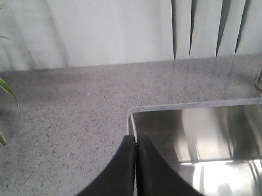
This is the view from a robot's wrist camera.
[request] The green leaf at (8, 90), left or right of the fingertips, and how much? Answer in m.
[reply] left: 0.214
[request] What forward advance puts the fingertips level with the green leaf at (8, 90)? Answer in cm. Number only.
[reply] 25.3
